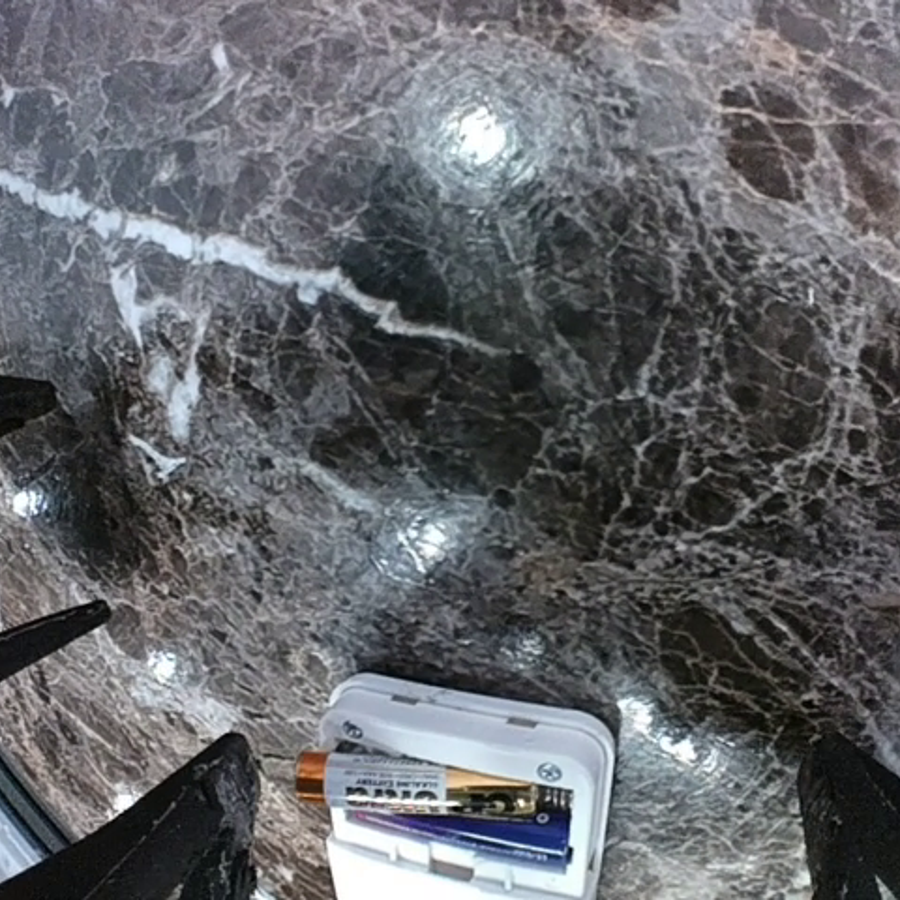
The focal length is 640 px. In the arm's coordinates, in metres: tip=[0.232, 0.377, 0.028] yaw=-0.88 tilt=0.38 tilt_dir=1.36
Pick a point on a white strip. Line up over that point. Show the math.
White strip: at (233, 252)
Going straight down, the gripper lands at: (533, 766)
Error right in the image ~ -0.063 m
Error up in the image ~ 0.087 m
Image right, in the arm's axes = (cos(yaw), sin(yaw)) = (cos(-0.88), sin(-0.88)) = (0.637, -0.771)
Image up, in the arm's axes = (-sin(yaw), cos(yaw)) = (0.771, 0.637)
Move = error right * image right + error up * image up = -0.063 * (0.637, -0.771) + 0.087 * (0.771, 0.637) = (0.027, 0.104) m
Goal = tip + move = (0.232, 0.377) + (0.027, 0.104) = (0.259, 0.481) m
Length of the move = sqrt(0.027**2 + 0.104**2) = 0.107 m
Lined up before the move (within 0.02 m)? 0.107 >= 0.02, so no
